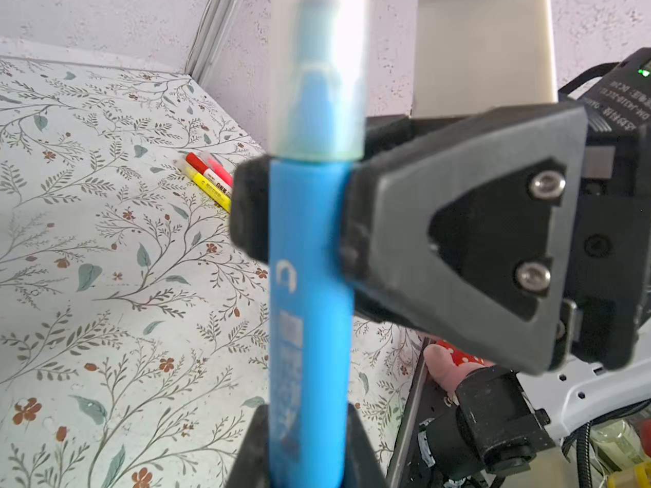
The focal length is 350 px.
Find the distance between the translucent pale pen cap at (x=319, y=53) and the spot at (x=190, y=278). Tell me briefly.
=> About 39.6cm apart.
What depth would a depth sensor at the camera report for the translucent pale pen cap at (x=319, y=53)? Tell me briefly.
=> 4.7cm from the camera.
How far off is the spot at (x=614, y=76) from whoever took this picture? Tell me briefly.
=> Depth: 16.0cm.
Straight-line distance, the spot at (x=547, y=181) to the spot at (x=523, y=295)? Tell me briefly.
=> That's roughly 2.8cm.
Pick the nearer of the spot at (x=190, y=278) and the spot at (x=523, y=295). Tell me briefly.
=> It looks like the spot at (x=523, y=295) is nearer.
